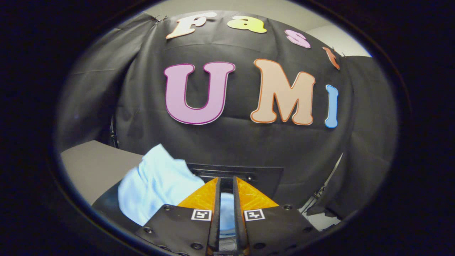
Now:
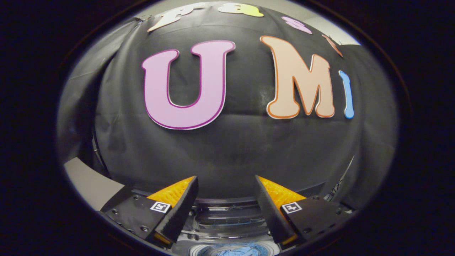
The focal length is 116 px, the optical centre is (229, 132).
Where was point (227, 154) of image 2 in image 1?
[221, 144]
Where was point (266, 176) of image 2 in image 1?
[248, 164]
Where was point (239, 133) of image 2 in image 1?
[231, 130]
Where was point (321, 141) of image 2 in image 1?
[296, 143]
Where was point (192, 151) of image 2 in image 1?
[197, 140]
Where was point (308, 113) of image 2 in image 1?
[284, 120]
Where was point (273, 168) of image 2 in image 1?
[255, 159]
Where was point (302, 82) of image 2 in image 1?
[281, 97]
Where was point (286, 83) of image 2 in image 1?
[267, 98]
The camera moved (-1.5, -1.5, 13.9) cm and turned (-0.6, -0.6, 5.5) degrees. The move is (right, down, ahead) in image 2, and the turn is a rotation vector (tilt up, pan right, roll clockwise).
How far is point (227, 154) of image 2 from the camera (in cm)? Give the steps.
Match in image 1: (221, 144)
Lens distortion: small
With the camera's turn undone = (221, 144) rotated by (0.6, 0.6, -5.5) degrees = (223, 143)
Disparity in y = 143 - 154 = -11 px
Pixels from centre = 143 - 132 = 11 px
Depth = (focal length * move down - pixels from centre * move ahead) / disparity = (116 * (-1.5) - 11 * 13.9) / (-11) = (-174 - 152.9) / (-11) = -326.9 / (-11) = 29.7 cm
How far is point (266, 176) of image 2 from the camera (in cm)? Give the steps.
Match in image 1: (248, 164)
Lens distortion: too large to triangulate
Estimated depth: about 33.4 cm
